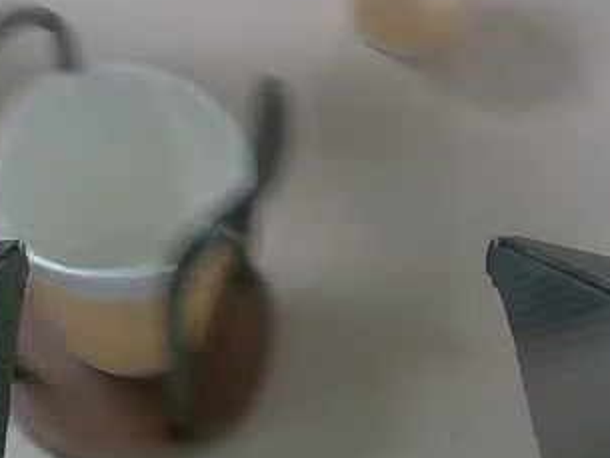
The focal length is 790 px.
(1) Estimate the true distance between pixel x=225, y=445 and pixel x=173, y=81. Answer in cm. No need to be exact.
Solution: About 12 centimetres.
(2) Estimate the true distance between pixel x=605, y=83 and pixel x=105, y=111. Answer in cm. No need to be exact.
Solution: About 26 centimetres.
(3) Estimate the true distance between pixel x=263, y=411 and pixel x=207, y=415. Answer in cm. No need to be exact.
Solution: About 2 centimetres.
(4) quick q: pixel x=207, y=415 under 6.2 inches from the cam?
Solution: no
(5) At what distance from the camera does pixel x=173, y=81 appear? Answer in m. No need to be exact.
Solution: Somewhere near 0.23 metres.
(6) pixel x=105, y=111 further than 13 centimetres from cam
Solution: yes
